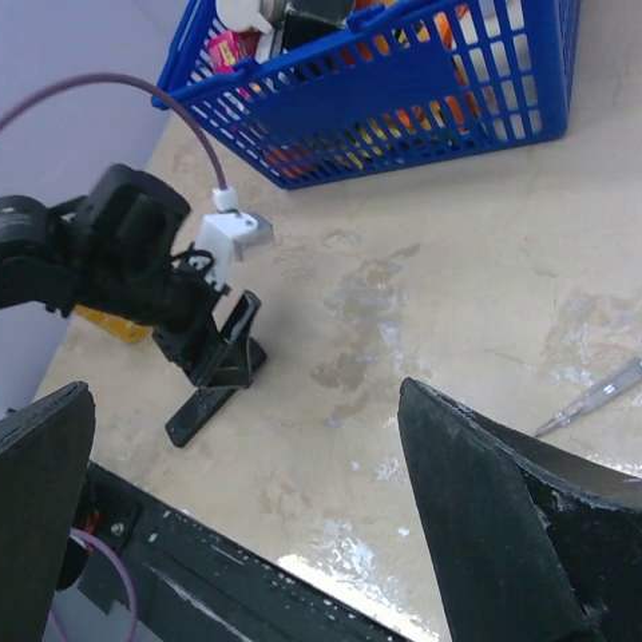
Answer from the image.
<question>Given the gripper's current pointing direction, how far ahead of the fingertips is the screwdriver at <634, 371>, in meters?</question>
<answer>0.133 meters</answer>
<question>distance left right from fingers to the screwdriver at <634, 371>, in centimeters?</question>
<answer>Right 27.7 centimeters</answer>
